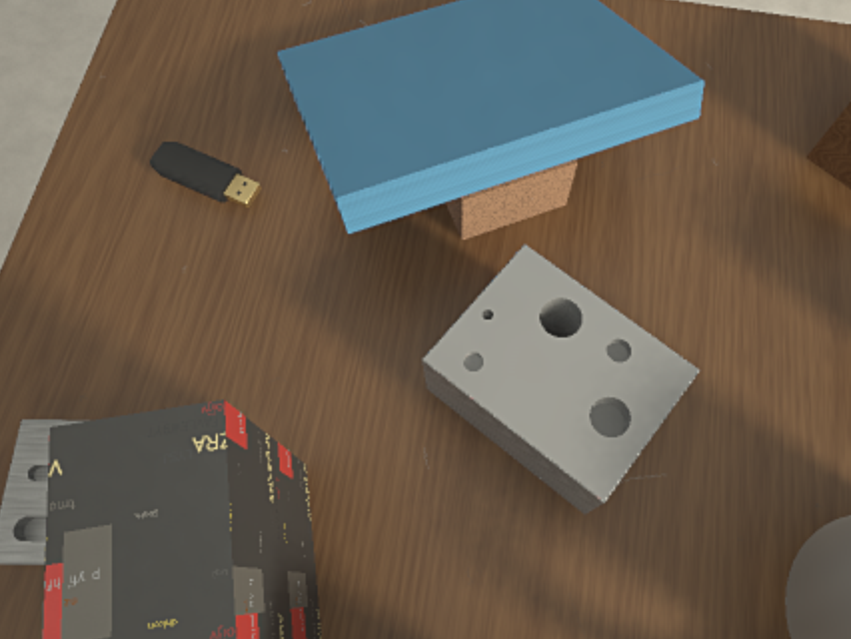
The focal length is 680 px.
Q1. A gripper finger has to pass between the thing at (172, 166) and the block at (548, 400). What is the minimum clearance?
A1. 4.7 inches

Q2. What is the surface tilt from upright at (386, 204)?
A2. 22°

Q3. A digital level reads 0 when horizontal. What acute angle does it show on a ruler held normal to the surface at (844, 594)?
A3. 1°

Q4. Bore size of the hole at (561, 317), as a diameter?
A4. 0.7 inches

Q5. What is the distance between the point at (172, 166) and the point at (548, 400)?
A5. 8.1 inches

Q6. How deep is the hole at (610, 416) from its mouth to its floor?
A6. 0.4 inches

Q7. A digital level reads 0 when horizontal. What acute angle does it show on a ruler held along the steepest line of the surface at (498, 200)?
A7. 89°

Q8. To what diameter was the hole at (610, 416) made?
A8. 0.6 inches

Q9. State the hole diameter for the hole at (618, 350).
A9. 0.4 inches

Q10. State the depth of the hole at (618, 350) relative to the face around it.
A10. 0.2 inches

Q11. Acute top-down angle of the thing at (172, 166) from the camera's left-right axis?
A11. 27°

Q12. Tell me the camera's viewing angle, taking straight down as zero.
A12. 22°

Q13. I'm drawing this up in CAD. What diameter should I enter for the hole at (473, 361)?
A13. 0.3 inches

